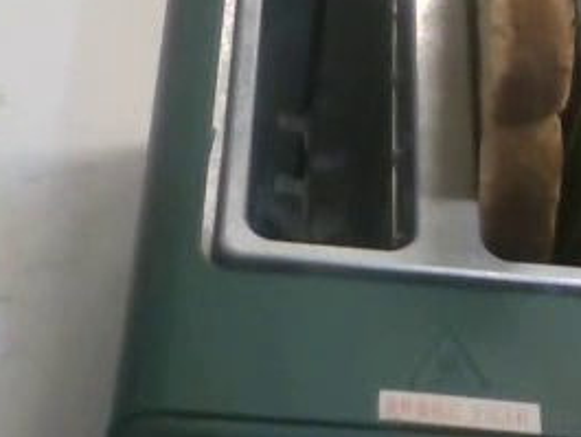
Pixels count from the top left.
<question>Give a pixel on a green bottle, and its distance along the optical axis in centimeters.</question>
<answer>No green bottle in view.</answer>
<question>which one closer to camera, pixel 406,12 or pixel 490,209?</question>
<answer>Pixel 490,209.</answer>
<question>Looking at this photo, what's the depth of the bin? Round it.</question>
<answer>Not in view.</answer>
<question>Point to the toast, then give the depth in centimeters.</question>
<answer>518,20, 25 centimeters</answer>
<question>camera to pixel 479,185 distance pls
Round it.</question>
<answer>27 centimeters.</answer>
